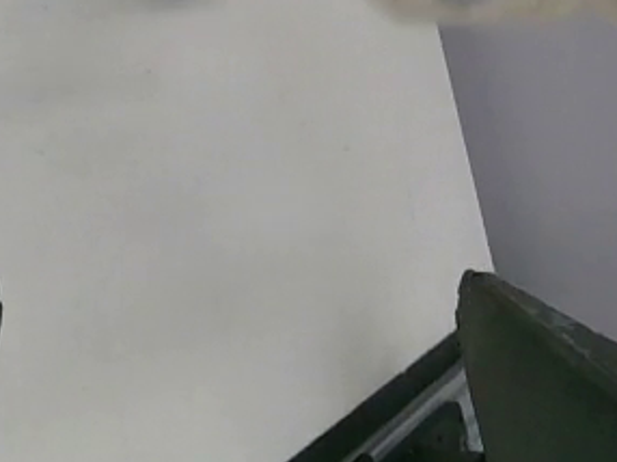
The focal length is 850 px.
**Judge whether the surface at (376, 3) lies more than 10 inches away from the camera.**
Yes.

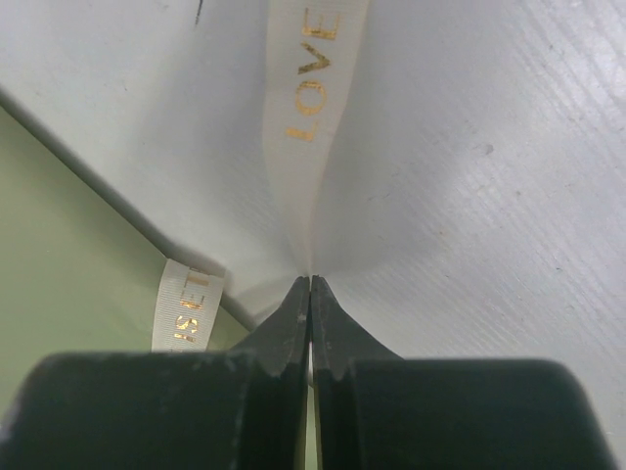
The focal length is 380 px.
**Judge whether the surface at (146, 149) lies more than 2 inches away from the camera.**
Yes.

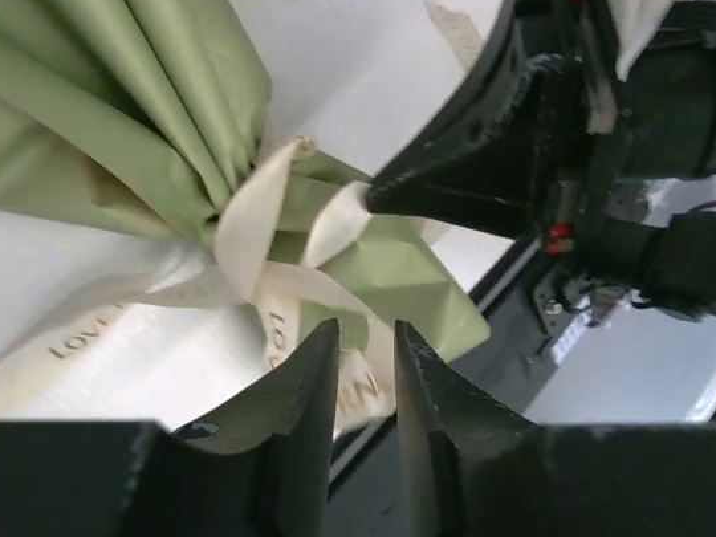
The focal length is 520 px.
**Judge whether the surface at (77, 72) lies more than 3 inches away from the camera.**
Yes.

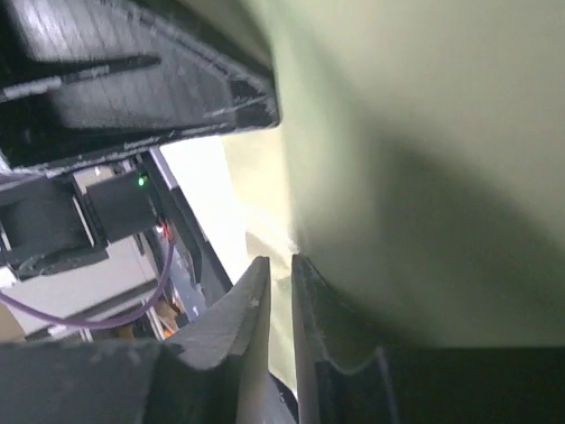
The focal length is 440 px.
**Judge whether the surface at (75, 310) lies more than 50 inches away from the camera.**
Yes.

